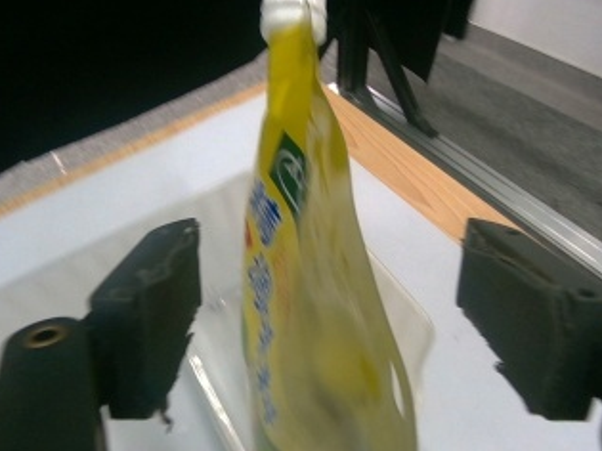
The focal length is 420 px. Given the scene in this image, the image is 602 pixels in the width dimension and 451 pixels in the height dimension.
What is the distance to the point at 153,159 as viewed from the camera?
375 millimetres

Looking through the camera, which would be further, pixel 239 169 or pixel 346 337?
pixel 239 169

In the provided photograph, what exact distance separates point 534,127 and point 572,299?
1.494m

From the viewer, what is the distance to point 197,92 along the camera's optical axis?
1.372 meters

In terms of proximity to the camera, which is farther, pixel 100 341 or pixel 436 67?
pixel 436 67

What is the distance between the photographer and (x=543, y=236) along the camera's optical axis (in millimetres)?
1090

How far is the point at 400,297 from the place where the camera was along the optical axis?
18.8 cm

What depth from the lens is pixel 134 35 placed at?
3.543ft

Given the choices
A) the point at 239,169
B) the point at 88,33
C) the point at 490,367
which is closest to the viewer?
the point at 490,367

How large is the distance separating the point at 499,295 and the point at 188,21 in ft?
4.139

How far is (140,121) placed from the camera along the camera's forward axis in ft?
4.378

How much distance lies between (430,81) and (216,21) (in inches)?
31.14

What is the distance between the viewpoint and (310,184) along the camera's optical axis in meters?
0.122

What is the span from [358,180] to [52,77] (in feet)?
3.326

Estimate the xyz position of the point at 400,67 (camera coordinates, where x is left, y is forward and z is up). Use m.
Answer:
(-0.316, 1.324, 0.504)

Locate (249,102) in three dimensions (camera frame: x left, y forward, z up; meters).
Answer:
(0.053, 0.422, 0.126)

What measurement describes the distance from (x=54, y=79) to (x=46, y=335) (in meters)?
1.193

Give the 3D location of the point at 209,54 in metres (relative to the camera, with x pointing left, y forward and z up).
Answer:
(0.281, 1.259, 0.523)

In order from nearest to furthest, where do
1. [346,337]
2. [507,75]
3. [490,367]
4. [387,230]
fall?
[346,337], [490,367], [387,230], [507,75]

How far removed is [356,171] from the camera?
350 mm

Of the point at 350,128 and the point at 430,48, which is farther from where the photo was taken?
the point at 430,48

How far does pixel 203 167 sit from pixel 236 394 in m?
0.201

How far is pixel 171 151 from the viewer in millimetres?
380
